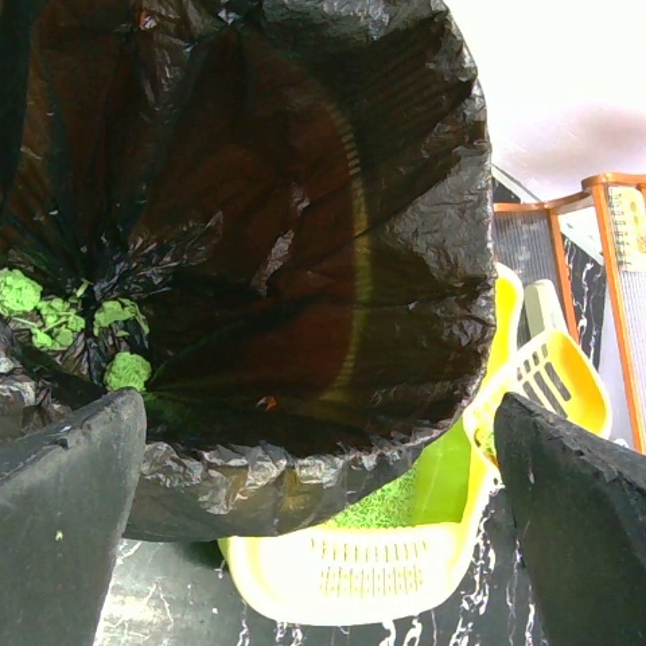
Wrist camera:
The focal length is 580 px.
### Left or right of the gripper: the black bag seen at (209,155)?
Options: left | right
left

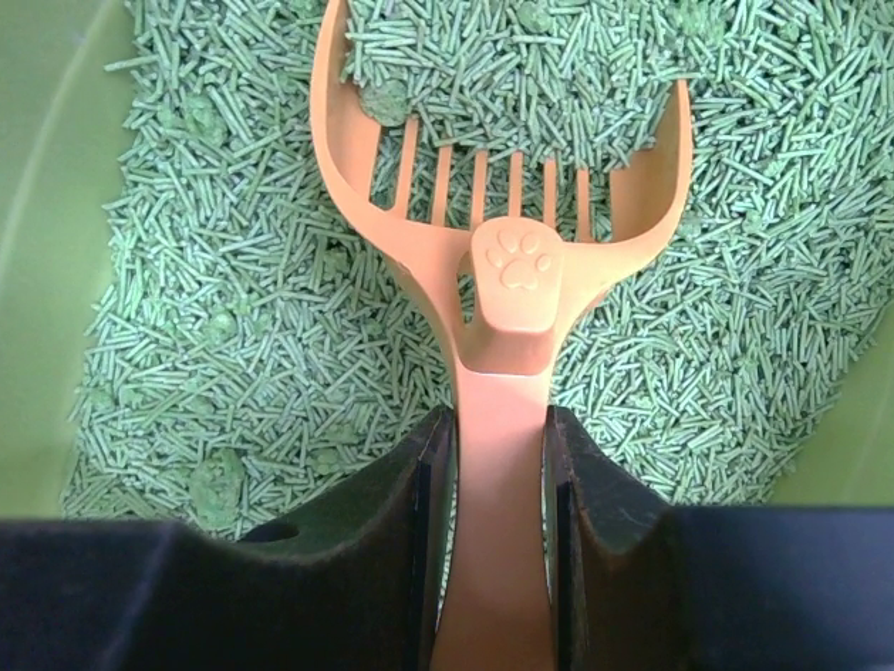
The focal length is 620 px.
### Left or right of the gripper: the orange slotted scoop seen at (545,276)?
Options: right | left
right

